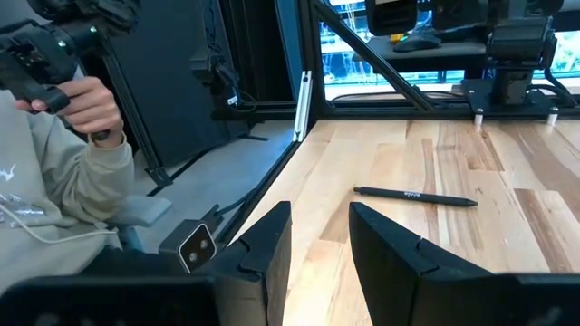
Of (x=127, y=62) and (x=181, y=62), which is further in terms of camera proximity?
(x=181, y=62)

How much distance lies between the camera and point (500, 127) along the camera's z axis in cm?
50.3

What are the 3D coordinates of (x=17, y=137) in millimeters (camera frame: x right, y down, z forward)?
(-450, -44, 470)

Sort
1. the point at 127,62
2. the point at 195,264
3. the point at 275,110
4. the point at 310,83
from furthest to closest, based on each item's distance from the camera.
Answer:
1. the point at 127,62
2. the point at 275,110
3. the point at 310,83
4. the point at 195,264

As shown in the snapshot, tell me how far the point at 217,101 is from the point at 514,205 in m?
0.627

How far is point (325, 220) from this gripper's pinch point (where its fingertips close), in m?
0.255

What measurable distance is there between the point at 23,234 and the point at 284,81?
2671mm

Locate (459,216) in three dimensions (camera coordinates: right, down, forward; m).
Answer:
(0.187, 0.060, 0.333)

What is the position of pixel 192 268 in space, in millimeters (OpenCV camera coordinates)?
(-101, 103, 287)

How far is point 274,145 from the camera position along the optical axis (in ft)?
8.731

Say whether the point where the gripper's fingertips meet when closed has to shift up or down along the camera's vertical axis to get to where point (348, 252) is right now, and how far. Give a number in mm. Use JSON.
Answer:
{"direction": "down", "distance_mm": 75}

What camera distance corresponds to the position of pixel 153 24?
2.156 metres

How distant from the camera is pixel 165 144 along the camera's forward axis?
2.430m

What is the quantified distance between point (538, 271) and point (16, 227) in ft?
2.261

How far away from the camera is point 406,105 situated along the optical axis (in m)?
0.607

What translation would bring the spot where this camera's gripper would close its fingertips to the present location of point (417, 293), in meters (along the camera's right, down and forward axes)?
(0.014, 0.008, -0.051)

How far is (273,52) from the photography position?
9.101 feet

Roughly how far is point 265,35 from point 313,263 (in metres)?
2.711

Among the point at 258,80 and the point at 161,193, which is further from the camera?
the point at 258,80

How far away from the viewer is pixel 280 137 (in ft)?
9.221

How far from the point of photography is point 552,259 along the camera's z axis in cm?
26.7

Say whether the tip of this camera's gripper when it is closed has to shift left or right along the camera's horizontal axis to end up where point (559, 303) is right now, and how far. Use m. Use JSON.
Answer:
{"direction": "right", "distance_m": 0.021}

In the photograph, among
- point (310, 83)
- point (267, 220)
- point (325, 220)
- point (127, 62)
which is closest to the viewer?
point (267, 220)

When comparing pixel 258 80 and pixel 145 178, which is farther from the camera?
pixel 258 80

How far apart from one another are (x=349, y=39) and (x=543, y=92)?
369 millimetres

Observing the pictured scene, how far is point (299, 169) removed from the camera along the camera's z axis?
18.70 inches

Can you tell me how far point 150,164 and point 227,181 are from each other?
675 millimetres
